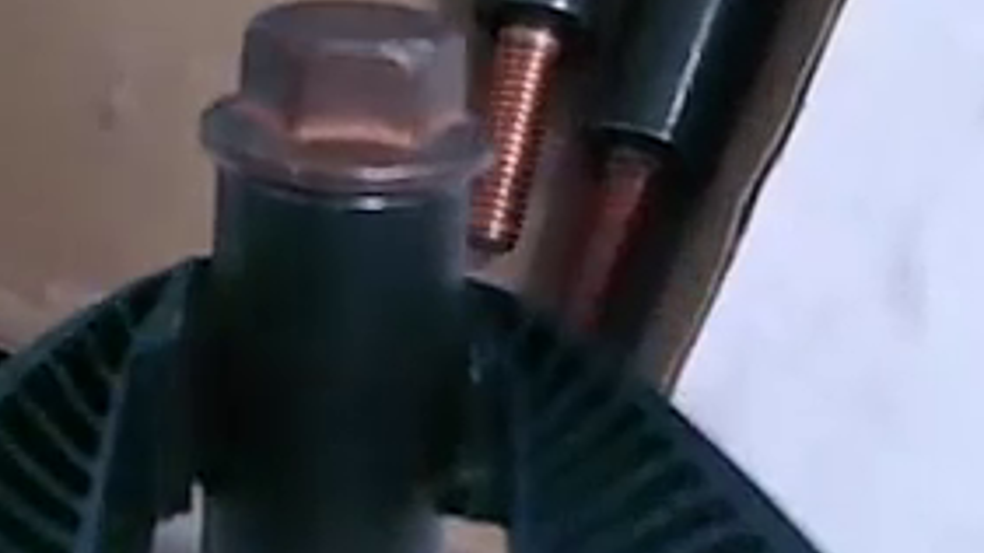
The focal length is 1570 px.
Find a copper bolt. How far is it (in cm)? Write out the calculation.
Position in the image: (530, 50)
Edges: (490, 255), (532, 24)
Apparent size = sqrt((532 - 490)**2 + (255 - 24)**2) = 235 px
Physical size ~ 3.5 cm
Depth = focal length * physical size / apparent size = 1570 * 3.5 / 235 = 23.4 cm
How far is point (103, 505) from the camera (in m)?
0.102
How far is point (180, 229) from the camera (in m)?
0.235
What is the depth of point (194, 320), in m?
0.127
